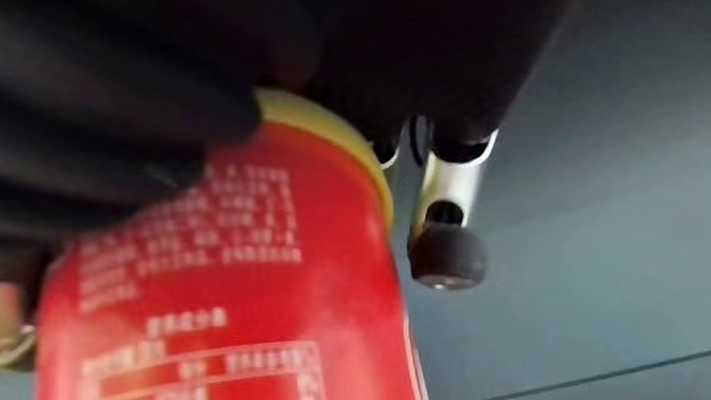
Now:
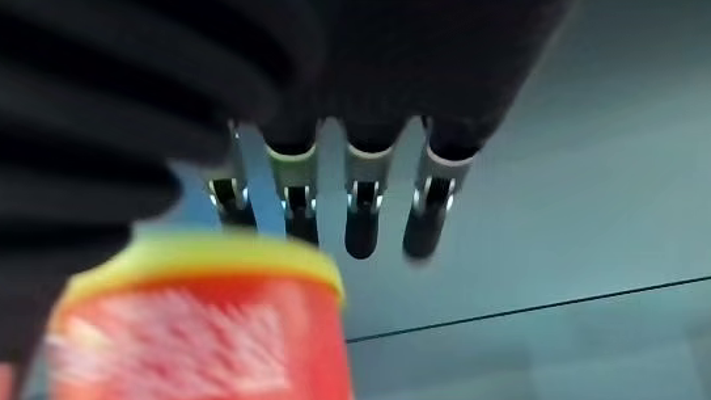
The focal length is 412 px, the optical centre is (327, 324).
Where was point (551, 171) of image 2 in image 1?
[678, 196]
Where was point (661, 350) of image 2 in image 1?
out of view
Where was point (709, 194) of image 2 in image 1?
out of view
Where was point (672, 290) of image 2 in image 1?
out of view
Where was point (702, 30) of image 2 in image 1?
out of view
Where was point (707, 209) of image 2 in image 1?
out of view
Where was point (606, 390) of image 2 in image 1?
out of view
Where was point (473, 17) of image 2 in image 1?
on the gripper
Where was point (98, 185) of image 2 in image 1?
on the gripper
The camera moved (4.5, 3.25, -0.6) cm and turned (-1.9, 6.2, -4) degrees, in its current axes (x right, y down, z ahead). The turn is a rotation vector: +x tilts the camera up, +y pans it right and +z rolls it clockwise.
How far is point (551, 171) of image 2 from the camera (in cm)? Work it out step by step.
Match in image 1: (678, 196)
Lens distortion: small
Corrected for the turn = (678, 196) rotated by (1.9, -6.2, 4) degrees = (618, 214)
Parallax in x = 618 - 551 = 67 px
Pixels from centre = 618 - 327 = 291 px
Depth = (focal length × move right - pixels from centre × move ahead) / parallax = (412 × 4.5 - 291 × (-0.6)) / 67 = (1854 - (-174.6)) / 67 = 2028.6 / 67 = 30.3 cm
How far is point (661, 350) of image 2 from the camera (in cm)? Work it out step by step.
Match in image 1: out of view, so can't triangulate
Depth by eye ≈ 27.0 cm
